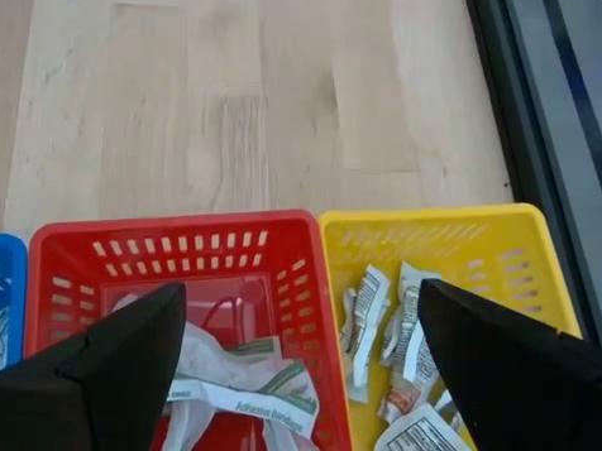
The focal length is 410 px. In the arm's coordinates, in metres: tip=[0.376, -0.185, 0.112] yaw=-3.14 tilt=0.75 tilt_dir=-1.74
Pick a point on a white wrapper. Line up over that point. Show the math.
White wrapper: at (257, 403)
Where the gripper would land: (248, 339)
Error right in the image ≈ -0.001 m
Error up in the image ≈ -0.028 m
Image right, in the arm's axes = (cos(yaw), sin(yaw)) = (cos(-3.14), sin(-3.14)) = (-1.000, -0.002)
Image up, in the arm's axes = (-sin(yaw), cos(yaw)) = (0.002, -1.000)
Move = error right × image right + error up × image up = -0.001 × (-1.000, -0.002) + (-0.028) × (0.002, -1.000) = (0.001, 0.028) m
Goal = tip + move = (0.376, -0.185) + (0.001, 0.028) = (0.377, -0.157) m
Length of the move = √(0.001² + 0.028²) = 0.028 m
Lined up already (within 0.02 m)? 0.028 ≥ 0.02, so no
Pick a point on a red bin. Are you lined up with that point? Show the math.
Red bin: at (172, 250)
Where the gripper would land: (248, 339)
Error right in the image ≈ -0.039 m
Error up in the image ≈ 0.034 m
Image right, in the arm's axes = (cos(yaw), sin(yaw)) = (cos(-3.14), sin(-3.14)) = (-1.000, -0.002)
Image up, in the arm's axes = (-sin(yaw), cos(yaw)) = (0.002, -1.000)
Move = error right × image right + error up × image up = -0.039 × (-1.000, -0.002) + 0.034 × (0.002, -1.000) = (0.039, -0.034) m
Goal = tip + move = (0.376, -0.185) + (0.039, -0.034) = (0.415, -0.219) m
Length of the move = √(0.039² + (-0.034)²) = 0.052 m
Lined up (within 0.02 m)? 0.052 ≥ 0.02, so no
